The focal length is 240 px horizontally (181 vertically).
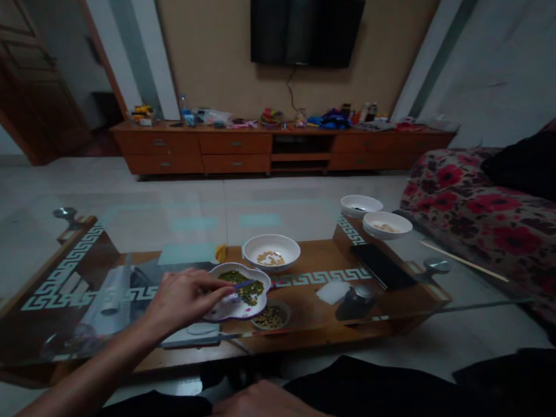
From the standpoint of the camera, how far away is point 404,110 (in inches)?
90.78

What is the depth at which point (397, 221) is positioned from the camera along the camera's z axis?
625 millimetres

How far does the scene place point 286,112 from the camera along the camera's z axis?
1.99m

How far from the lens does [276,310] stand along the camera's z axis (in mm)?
693

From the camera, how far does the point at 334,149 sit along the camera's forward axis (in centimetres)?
204.2

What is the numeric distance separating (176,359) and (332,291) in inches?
21.18

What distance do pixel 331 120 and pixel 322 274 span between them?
5.856ft

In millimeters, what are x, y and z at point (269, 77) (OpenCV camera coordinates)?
(-63, -1329, 1935)

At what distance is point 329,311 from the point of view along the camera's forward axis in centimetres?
70.5

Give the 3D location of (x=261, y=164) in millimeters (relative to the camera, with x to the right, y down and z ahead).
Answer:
(-131, -470, 1971)

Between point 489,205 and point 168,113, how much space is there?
2135 millimetres

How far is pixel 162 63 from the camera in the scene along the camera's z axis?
1689mm

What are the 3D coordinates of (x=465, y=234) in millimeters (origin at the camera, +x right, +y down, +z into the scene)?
(827, 154, 1040)

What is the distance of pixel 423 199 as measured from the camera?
1296mm

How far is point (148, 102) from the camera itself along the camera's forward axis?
177.4cm

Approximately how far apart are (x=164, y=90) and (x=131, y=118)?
14.28 inches
